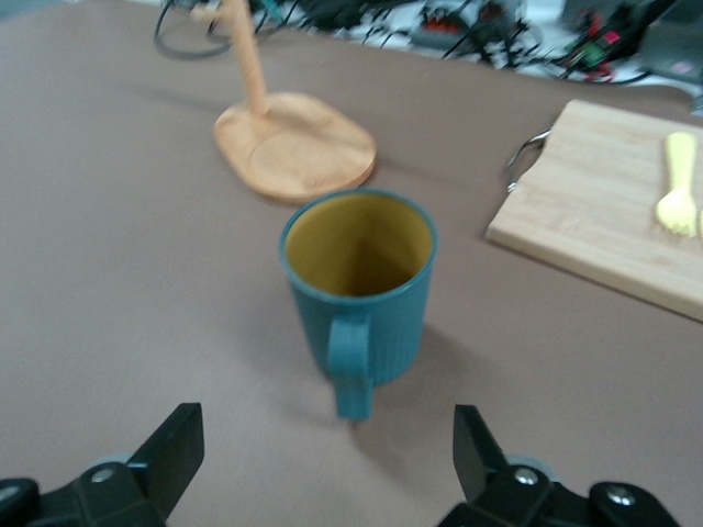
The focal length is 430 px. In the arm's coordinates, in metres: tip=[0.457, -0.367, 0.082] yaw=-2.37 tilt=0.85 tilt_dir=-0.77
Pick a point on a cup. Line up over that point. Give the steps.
Cup: at (357, 249)
Going straight down, the gripper lands at: (344, 497)
Error right in the picture ~ 0.013 m
Error up in the picture ~ 0.132 m
Picture right, in the arm's axes = (cos(yaw), sin(yaw)) = (cos(-2.37), sin(-2.37)) = (-0.717, -0.697)
Picture up, in the arm's axes = (-sin(yaw), cos(yaw)) = (0.697, -0.717)
Move = error right * picture right + error up * picture up = 0.013 * (-0.717, -0.697) + 0.132 * (0.697, -0.717) = (0.083, -0.104) m
New position = tip + move = (0.457, -0.367) + (0.083, -0.104) = (0.540, -0.471) m
Length of the move = sqrt(0.083**2 + (-0.104)**2) = 0.133 m
Already lined up (within 0.02 m)? 0.133 >= 0.02, so no
